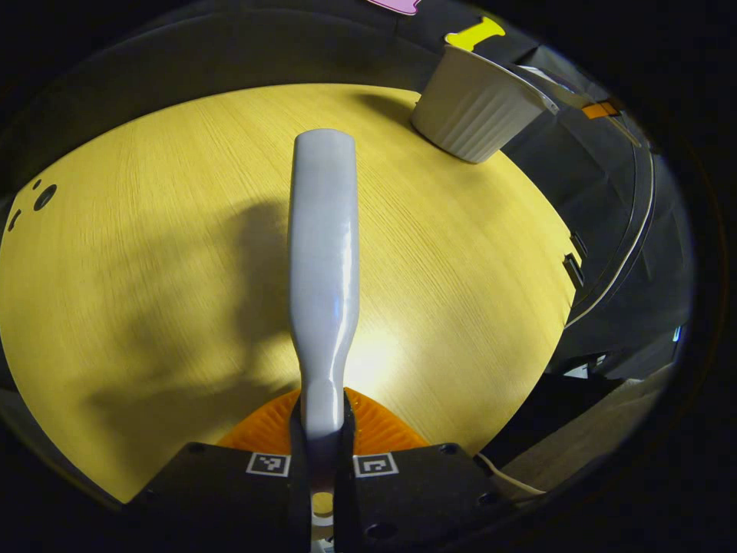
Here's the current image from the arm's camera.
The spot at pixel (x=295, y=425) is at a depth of 87 millimetres.
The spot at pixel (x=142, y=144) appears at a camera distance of 158 millimetres.
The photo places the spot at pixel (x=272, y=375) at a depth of 147 millimetres.
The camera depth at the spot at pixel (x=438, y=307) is 219 millimetres.
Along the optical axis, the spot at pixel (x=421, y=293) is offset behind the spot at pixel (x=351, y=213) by 110 millimetres.
